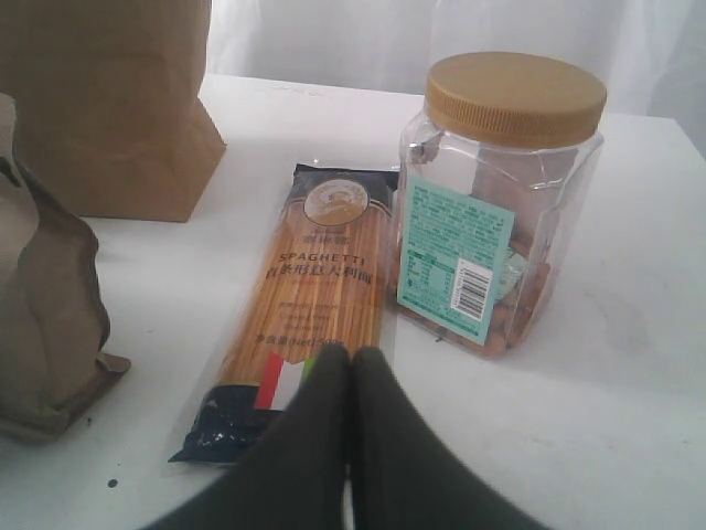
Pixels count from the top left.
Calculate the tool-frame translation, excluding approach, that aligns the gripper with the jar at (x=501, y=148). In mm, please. 77 millimetres to the right, then 20 millimetres up
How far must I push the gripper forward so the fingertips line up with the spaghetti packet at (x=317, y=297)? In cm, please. Roughly 21 centimetres
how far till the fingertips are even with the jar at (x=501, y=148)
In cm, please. Roughly 17 centimetres
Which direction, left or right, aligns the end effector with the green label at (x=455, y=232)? Right
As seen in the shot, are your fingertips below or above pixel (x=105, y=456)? Above
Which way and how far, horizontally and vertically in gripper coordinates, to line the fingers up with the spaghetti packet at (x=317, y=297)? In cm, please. 2 centimetres to the left, then 8 centimetres down
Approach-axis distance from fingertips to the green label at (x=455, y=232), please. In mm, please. Roughly 190 millimetres
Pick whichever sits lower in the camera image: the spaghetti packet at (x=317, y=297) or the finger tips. The finger tips
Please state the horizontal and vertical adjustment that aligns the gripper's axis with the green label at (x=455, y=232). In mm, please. 62 millimetres to the right, then 32 millimetres down
